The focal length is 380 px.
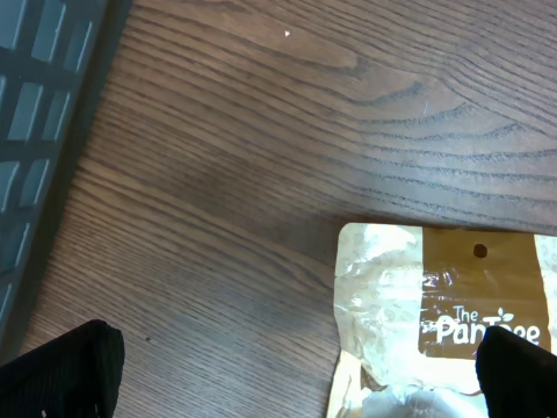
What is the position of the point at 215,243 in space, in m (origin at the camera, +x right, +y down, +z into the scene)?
(-0.040, 0.022, 0.244)

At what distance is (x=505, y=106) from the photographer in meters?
0.212

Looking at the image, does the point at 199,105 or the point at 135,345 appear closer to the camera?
the point at 199,105

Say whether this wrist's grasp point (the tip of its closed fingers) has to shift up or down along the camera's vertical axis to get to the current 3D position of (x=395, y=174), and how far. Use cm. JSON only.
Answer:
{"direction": "up", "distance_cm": 5.5}

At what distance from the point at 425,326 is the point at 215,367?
5.61 inches

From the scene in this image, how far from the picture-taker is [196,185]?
24.1 cm

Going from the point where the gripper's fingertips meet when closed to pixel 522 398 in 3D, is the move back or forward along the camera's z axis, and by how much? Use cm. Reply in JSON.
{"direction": "back", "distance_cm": 1.9}

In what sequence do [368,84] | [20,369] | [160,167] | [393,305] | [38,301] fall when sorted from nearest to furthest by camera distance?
1. [20,369]
2. [393,305]
3. [368,84]
4. [160,167]
5. [38,301]

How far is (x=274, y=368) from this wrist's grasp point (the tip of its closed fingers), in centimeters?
16.9

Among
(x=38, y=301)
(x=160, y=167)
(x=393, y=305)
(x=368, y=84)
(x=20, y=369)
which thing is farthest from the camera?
(x=38, y=301)

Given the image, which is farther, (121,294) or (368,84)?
(121,294)

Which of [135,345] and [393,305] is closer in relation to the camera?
[393,305]

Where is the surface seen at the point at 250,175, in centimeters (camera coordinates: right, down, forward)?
(-1.7, -2.1, 23.6)

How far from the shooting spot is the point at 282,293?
9.52 inches

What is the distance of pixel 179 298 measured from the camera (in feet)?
0.824

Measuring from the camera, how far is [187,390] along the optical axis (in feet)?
0.847

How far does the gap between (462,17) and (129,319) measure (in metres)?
0.280

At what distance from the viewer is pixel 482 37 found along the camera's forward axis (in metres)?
0.210

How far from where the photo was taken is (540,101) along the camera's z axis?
21.0 centimetres

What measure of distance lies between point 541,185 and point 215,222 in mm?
198

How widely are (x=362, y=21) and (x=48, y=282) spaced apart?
0.867ft

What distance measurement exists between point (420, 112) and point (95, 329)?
0.200m

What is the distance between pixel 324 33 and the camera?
221 millimetres

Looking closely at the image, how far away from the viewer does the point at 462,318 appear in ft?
0.609

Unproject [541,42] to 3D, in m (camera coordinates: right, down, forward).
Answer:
(0.150, -0.095, 0.206)

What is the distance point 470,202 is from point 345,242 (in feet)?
0.286

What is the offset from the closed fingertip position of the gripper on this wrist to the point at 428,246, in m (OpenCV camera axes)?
(0.074, -0.015, 0.094)
